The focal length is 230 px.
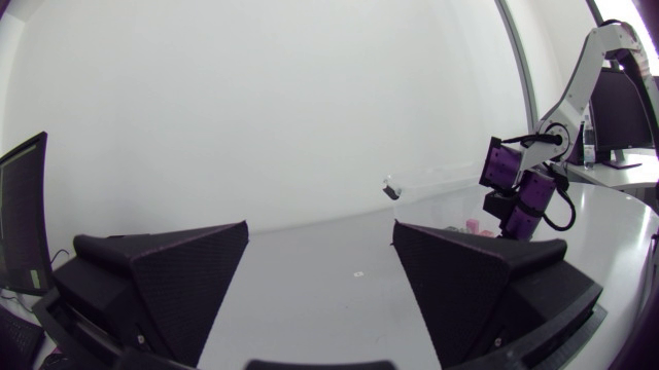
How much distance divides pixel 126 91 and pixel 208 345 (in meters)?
0.927

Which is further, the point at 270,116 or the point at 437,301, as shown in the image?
the point at 270,116

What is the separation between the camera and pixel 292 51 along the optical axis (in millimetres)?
759

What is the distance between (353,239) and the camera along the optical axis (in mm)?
621

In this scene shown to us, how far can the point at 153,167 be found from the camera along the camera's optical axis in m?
0.702

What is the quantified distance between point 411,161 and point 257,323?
2.507ft

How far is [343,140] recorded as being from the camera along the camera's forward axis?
0.809m

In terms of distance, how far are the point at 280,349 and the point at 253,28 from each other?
0.926 metres

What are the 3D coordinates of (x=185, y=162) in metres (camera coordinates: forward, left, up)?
(0.724, 0.469, 0.017)

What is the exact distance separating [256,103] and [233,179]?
0.271m

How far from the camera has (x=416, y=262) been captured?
3.25 inches

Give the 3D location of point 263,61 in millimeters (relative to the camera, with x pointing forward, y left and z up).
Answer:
(745, 200, 375)

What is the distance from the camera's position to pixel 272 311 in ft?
1.123

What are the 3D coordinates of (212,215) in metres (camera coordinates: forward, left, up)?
(0.750, 0.377, -0.168)

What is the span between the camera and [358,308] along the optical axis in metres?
0.326

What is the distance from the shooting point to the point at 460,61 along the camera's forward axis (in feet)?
2.862

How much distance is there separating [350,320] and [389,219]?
0.472 meters

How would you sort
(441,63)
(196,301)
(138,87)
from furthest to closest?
(441,63) > (138,87) > (196,301)

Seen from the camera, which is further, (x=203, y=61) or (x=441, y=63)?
(x=441, y=63)

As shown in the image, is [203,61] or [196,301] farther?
[203,61]

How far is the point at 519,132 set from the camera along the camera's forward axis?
0.971 meters

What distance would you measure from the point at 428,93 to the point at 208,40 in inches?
35.06

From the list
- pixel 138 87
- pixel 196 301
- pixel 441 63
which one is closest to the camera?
pixel 196 301
